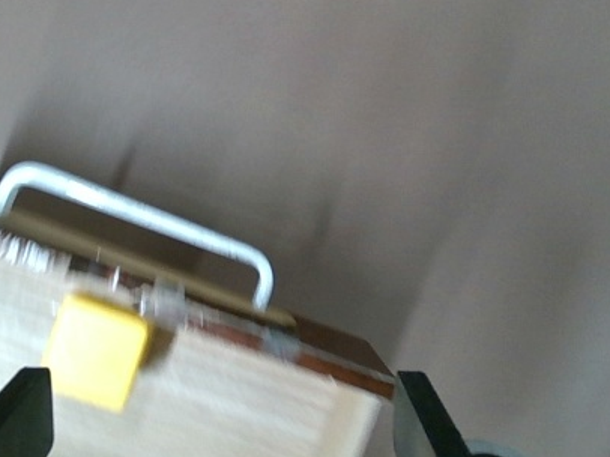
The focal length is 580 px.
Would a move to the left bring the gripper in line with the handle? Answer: Yes
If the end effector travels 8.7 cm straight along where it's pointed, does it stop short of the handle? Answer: Yes
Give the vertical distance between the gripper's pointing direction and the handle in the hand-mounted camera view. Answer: 3.7 cm up
